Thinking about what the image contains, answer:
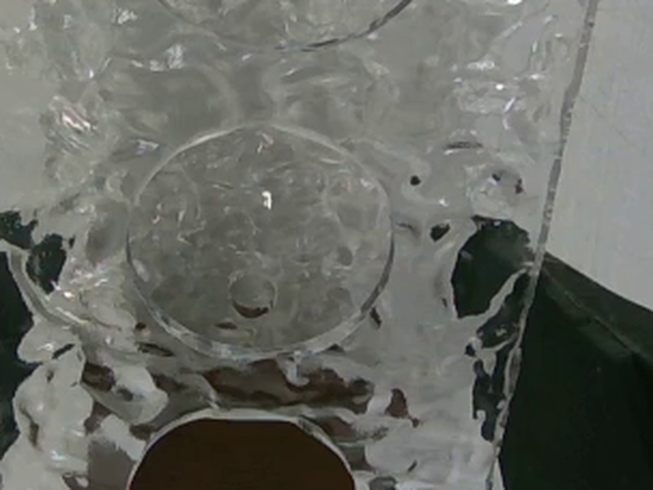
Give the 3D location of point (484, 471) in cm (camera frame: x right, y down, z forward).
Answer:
(2.1, 3.0, 11.9)

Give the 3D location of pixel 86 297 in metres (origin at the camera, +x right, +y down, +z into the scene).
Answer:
(-0.029, 0.006, 0.102)

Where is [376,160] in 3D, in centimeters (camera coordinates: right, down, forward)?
(0.6, -1.0, 9.7)

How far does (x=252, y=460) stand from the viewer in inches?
4.42

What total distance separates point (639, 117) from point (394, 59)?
0.364ft

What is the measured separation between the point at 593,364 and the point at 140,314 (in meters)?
0.052

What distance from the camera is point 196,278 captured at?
101 millimetres

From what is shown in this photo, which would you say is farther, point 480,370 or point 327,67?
point 480,370

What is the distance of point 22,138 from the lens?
0.094m

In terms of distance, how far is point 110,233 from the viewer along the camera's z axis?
0.323 feet

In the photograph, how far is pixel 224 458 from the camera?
0.112 m

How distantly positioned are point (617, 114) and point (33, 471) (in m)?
0.137

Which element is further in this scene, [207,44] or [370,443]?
[370,443]

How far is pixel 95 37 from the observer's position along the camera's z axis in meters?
0.089

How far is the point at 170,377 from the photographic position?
0.106 meters

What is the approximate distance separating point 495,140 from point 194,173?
0.035 m

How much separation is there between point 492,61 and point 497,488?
16.7cm

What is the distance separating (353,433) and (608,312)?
35 mm

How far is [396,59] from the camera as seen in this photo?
0.092 meters

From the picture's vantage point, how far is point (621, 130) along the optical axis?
0.611 ft
